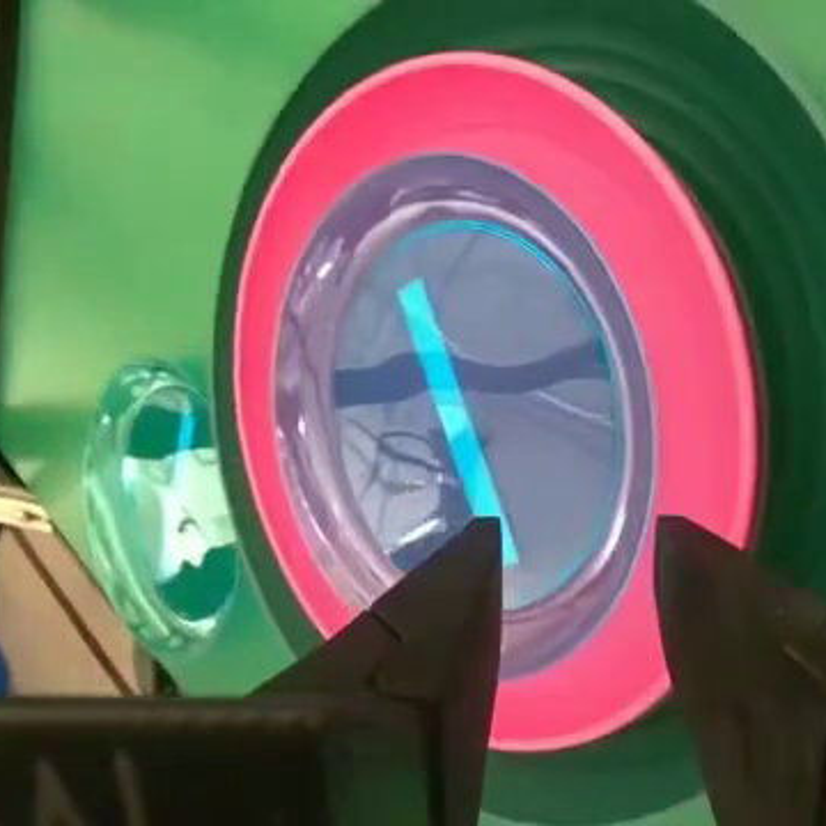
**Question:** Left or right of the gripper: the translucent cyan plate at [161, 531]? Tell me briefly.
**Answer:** Left, no doubt.

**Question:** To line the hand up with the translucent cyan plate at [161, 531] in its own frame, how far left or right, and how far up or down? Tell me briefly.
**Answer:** Go 7.8 inches to the left and 5.5 inches down.

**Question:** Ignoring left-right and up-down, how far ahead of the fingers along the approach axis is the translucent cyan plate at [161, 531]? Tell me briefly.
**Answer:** Roughly 10.0 inches.

